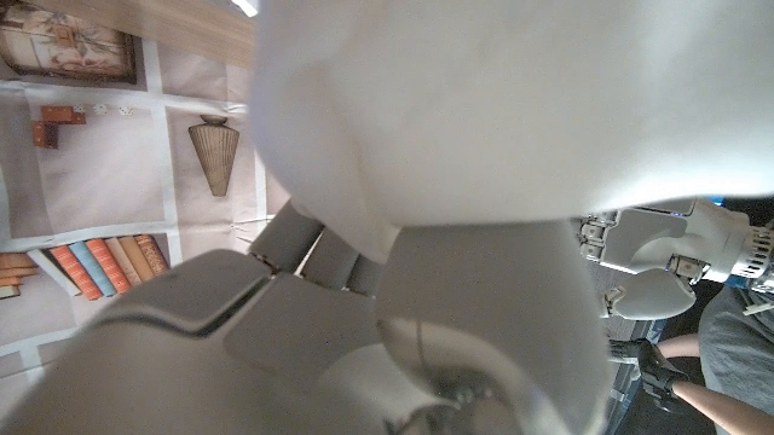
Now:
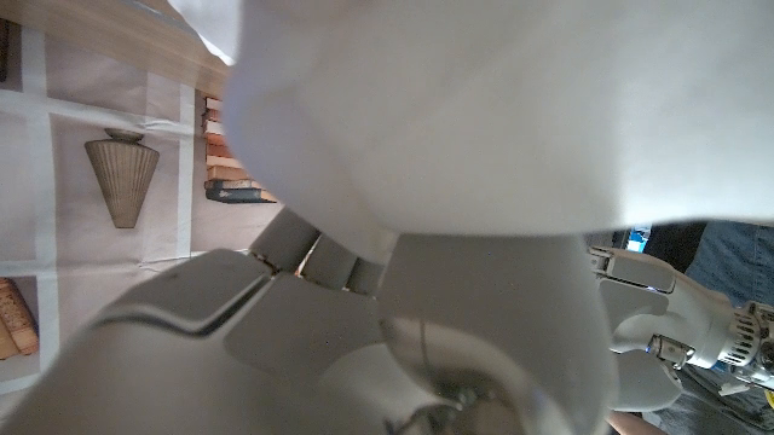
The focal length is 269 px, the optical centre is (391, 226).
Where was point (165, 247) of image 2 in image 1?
[248, 210]
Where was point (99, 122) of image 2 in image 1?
[197, 110]
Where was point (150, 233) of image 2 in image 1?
[237, 199]
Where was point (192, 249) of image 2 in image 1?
[268, 212]
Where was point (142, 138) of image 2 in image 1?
[226, 120]
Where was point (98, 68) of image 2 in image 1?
[193, 65]
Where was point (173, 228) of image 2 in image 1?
[253, 195]
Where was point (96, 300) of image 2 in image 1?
[204, 252]
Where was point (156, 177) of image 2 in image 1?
[238, 152]
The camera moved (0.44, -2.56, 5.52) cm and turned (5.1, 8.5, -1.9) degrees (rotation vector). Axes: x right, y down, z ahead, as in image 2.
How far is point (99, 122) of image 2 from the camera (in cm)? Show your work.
In image 1: (197, 110)
Lens distortion: small, but non-square pixels can throw off triangulation
Depth by eye ≈ 36.9 cm
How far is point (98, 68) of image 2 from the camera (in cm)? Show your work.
In image 1: (193, 65)
Lens distortion: small, but non-square pixels can throw off triangulation
Depth by eye ≈ 35.7 cm
